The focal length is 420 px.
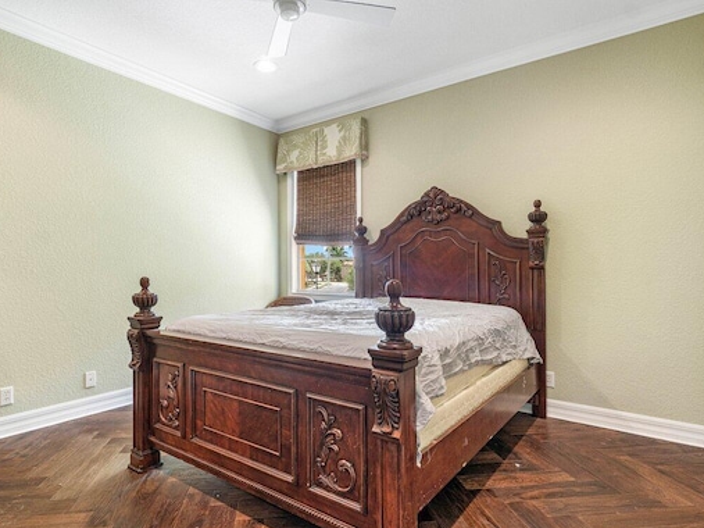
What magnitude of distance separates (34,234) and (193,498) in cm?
213

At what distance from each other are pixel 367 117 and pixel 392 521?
3560 mm

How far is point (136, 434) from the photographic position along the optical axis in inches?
89.2

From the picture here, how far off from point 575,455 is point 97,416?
3231 mm

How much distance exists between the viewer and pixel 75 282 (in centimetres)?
305

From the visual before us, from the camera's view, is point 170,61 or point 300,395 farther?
point 170,61

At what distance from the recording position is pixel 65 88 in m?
3.01

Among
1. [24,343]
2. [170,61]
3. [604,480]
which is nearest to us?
[604,480]

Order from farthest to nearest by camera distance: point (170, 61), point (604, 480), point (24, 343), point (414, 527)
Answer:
point (170, 61) > point (24, 343) > point (604, 480) > point (414, 527)

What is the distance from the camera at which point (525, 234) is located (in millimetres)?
3294

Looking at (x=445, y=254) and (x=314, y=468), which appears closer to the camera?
(x=314, y=468)

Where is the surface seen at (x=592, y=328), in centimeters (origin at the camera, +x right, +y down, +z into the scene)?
(166, 45, 301)

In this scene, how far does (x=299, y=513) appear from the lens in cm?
166

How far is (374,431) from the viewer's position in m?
1.44

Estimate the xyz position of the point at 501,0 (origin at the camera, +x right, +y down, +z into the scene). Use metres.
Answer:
(0.93, -1.63, 2.66)

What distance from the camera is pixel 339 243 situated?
14.3ft

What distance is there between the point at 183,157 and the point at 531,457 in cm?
357

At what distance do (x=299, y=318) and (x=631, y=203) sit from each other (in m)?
2.32

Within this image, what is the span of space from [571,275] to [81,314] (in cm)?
360

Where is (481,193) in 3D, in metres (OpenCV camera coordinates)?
(1.05, -0.57, 3.49)

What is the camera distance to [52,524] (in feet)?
5.76

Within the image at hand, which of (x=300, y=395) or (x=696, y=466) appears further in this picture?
(x=696, y=466)

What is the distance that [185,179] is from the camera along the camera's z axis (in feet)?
12.6
